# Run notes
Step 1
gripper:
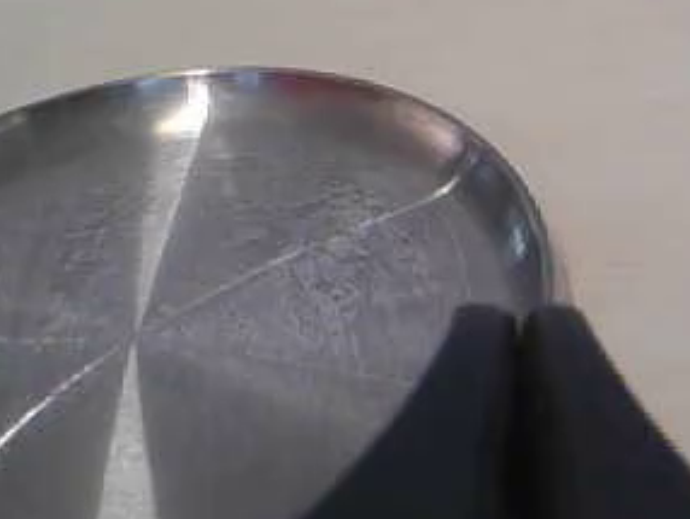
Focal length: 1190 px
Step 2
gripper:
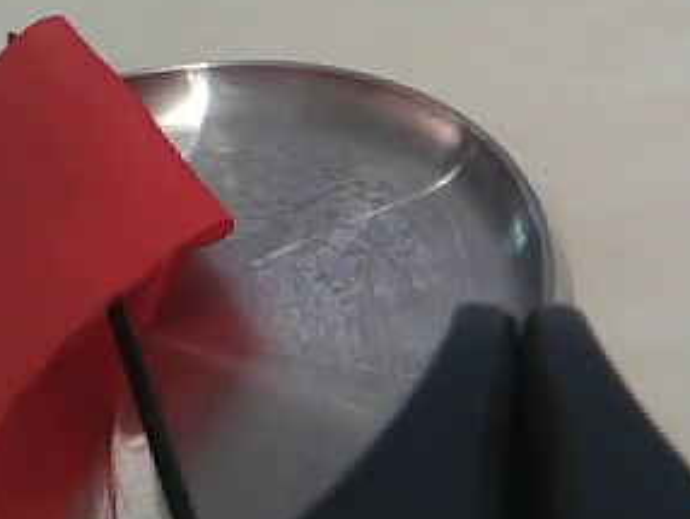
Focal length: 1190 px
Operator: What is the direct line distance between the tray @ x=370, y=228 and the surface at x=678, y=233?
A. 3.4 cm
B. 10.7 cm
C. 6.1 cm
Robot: B
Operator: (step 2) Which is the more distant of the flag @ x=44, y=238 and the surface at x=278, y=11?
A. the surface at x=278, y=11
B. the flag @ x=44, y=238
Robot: A
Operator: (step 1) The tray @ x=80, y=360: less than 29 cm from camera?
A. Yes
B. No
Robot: B
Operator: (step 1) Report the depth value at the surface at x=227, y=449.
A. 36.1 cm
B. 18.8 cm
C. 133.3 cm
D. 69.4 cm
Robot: A
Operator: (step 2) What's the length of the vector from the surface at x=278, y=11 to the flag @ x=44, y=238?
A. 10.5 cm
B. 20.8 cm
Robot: B
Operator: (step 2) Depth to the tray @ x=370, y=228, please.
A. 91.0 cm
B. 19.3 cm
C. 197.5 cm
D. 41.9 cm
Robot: D
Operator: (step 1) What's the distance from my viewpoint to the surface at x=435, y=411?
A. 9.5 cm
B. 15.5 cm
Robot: A
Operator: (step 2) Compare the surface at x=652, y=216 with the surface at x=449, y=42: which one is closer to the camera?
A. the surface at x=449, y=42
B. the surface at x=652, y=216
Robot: B
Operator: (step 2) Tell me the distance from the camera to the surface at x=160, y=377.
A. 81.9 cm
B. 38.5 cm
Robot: B
